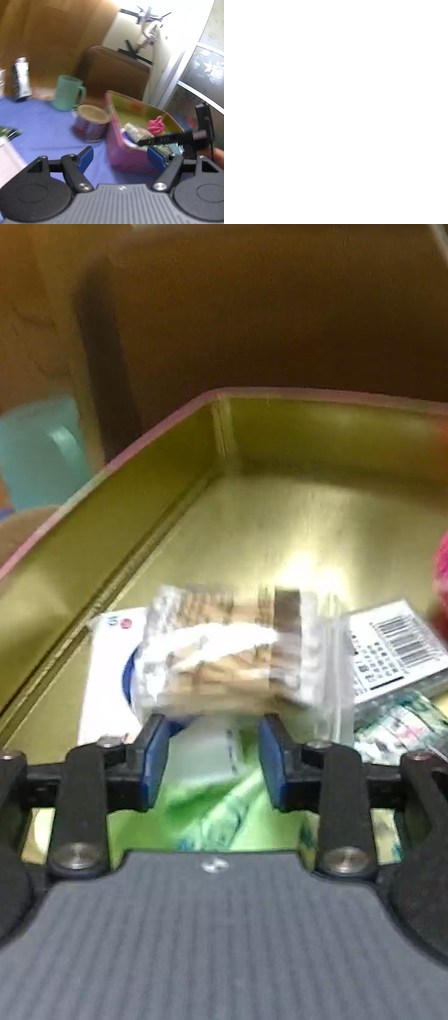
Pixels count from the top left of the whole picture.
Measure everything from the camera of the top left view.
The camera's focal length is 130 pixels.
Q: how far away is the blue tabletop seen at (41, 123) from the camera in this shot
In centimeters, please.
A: 27.7 centimeters or so.
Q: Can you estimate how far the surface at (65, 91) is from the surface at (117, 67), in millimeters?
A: The distance is about 238 millimeters.
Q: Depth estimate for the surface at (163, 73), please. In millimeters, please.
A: 674 millimeters or so.
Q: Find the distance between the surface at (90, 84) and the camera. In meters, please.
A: It's 0.479 meters away.
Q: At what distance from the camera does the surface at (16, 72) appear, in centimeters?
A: Maybe 29.5 centimeters.
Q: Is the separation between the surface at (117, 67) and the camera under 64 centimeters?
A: Yes.
